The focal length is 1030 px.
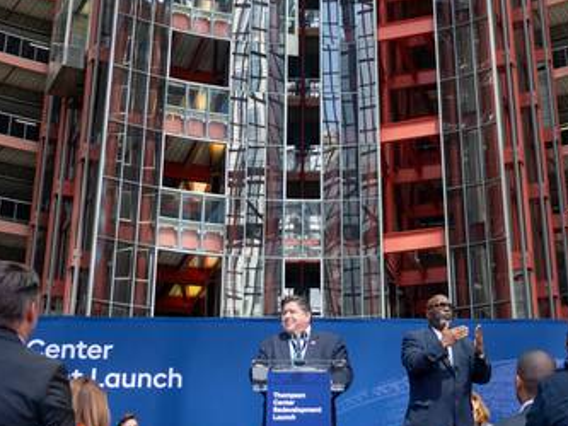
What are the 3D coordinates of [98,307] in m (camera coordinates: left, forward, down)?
(4.12, 22.93, 2.09)

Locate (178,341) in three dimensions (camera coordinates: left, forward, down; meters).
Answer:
(1.16, 11.40, 1.41)

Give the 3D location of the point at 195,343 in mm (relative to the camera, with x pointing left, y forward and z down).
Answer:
(974, 11371, 1428)

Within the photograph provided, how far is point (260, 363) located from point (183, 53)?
20566 millimetres

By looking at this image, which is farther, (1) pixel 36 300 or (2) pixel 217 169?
(2) pixel 217 169

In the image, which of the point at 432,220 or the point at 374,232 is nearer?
the point at 374,232

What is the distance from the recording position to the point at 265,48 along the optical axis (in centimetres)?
2541

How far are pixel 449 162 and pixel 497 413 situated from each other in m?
14.1

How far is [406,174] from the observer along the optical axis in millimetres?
28268

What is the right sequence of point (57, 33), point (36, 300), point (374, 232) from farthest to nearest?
point (57, 33)
point (374, 232)
point (36, 300)

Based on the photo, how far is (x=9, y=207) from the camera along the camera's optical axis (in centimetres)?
3008

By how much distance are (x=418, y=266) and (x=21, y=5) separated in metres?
14.6

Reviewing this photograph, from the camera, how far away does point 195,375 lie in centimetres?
1127

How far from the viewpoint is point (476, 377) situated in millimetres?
7672

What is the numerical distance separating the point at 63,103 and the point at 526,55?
13.2m

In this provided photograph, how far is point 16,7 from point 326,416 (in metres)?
27.0

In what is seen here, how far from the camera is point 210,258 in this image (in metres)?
24.5

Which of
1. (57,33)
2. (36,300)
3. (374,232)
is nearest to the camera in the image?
(36,300)

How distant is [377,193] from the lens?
2419cm

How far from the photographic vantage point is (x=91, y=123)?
25.5 metres

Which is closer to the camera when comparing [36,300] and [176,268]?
[36,300]

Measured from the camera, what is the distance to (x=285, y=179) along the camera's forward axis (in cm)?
2455

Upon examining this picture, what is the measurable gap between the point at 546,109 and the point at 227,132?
10.1m
